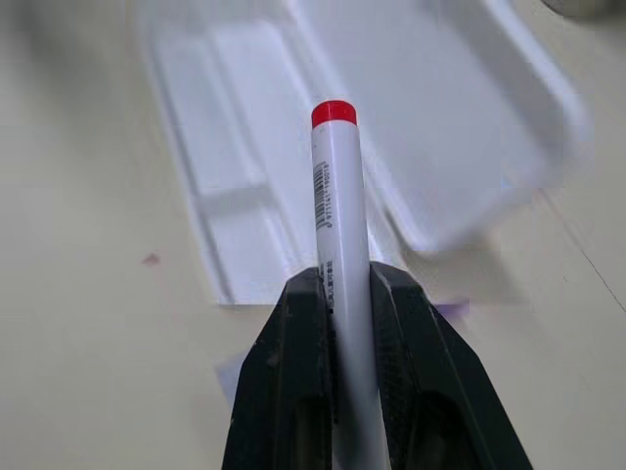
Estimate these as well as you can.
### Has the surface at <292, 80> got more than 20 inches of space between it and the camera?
no

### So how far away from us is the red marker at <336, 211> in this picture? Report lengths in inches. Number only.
3.9

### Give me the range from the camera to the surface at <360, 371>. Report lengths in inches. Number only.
3.2

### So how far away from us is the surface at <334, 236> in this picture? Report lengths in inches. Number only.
3.8

